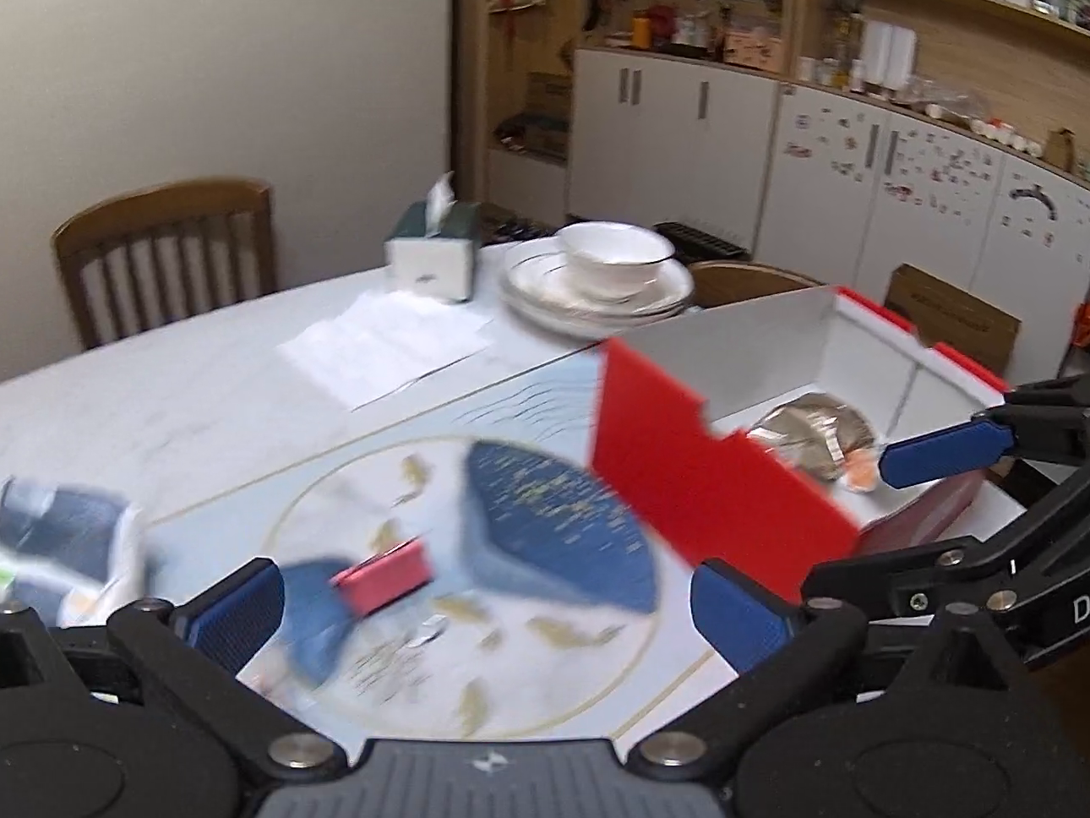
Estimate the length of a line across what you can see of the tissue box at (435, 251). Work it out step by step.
Physical size ≈ 9.6 cm
Edge pixels: (386, 250), (476, 252)
Size in pixels = √((476 − 386)² + (252 − 250)²) = 90 px
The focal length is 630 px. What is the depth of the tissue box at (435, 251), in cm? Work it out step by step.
Depth = focal length × physical size / size in pixels = 630 × 9.6 / 90 = 67.2 cm
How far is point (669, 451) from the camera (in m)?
0.370
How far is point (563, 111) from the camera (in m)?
2.680
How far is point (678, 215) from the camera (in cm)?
236.3
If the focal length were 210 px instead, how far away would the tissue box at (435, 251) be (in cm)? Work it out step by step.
Depth = focal length × physical size / size in pixels = 210 × 9.6 / 90 = 22.4 cm
